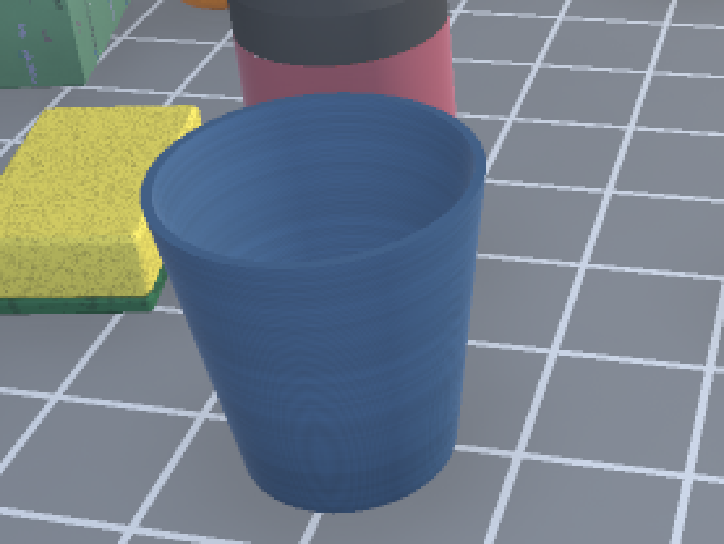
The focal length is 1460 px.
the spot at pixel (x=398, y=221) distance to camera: 43.0 cm.
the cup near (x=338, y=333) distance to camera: 36.4 cm.
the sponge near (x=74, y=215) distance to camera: 49.9 cm.
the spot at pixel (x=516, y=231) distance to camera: 52.0 cm.
